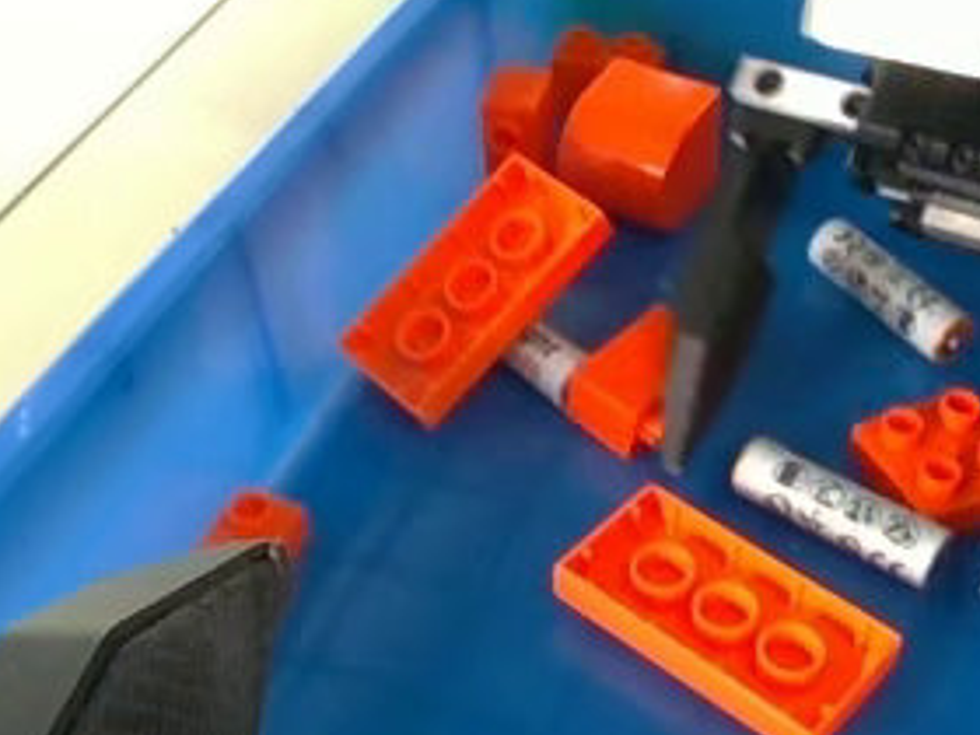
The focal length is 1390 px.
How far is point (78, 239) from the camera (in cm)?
34.1
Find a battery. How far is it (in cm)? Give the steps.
Position in the image: (820, 498)
Edges: (741, 458), (936, 560)
Span in pixels = √((936 − 741)² + (560 − 458)²) = 220 px
Actual span ≈ 4.3 cm
Distance = focal length × actual span / span in pixels = 1390 × 4.3 / 220 = 27.2 cm
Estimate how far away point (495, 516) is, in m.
0.279
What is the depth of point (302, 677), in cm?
25.2
